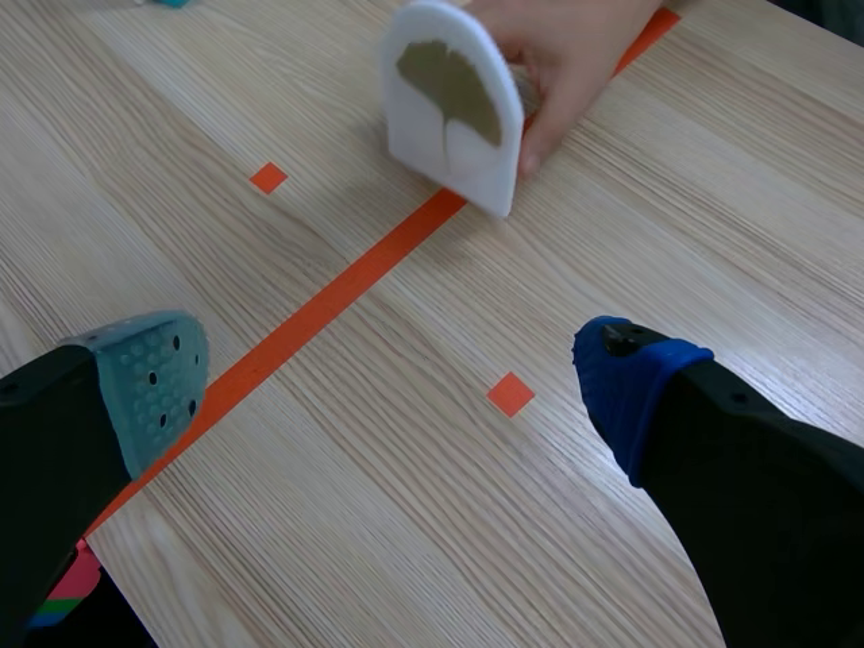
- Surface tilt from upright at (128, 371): 3 deg
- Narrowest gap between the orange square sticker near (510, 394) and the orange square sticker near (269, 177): 198 mm
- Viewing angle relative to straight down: 24 deg
